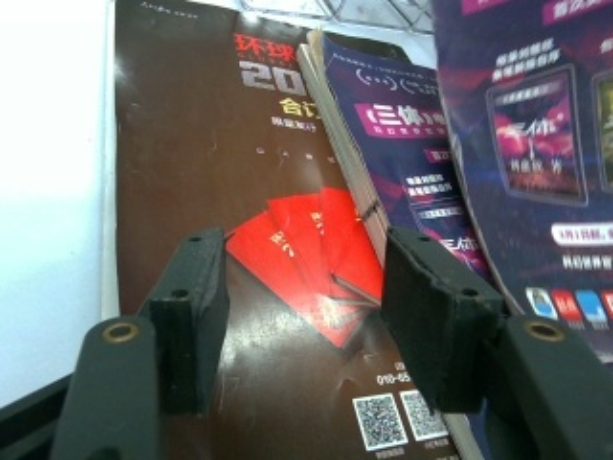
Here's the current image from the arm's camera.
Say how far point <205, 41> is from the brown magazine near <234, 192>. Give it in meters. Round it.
Approximately 0.11 meters.
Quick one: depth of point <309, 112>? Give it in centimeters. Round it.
Approximately 23 centimeters.
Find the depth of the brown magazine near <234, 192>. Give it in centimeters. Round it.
Approximately 18 centimeters.
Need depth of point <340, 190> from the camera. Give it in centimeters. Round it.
Approximately 20 centimeters.
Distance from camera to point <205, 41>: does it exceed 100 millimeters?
Yes.
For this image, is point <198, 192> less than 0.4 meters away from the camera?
Yes.
